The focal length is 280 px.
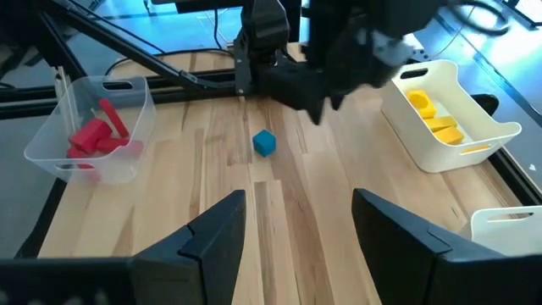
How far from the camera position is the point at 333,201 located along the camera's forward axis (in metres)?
0.43

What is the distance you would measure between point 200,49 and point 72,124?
0.35 meters

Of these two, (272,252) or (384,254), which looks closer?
(384,254)

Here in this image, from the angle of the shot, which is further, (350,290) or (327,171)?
(327,171)

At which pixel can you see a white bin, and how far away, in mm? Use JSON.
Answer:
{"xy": [445, 114], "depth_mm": 536}

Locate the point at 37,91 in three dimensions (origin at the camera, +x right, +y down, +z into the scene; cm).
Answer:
(-51.7, -13.4, 58.6)

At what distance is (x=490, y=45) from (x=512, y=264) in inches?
121.18

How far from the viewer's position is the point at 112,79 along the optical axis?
0.52m

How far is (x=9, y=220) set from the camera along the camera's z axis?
0.42 m

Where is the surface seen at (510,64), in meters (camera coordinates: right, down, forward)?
(1.861, -0.704, 2.163)

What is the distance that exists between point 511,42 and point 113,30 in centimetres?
308.3

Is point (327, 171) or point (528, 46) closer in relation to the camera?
point (327, 171)

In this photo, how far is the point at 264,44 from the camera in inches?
19.10

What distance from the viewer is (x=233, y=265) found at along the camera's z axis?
86 mm

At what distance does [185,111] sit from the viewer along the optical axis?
22.30 inches

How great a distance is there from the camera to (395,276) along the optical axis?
75mm

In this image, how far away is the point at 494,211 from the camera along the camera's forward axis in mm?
334

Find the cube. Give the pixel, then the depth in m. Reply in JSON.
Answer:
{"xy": [264, 141], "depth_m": 0.474}

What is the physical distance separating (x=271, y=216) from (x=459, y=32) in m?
2.89
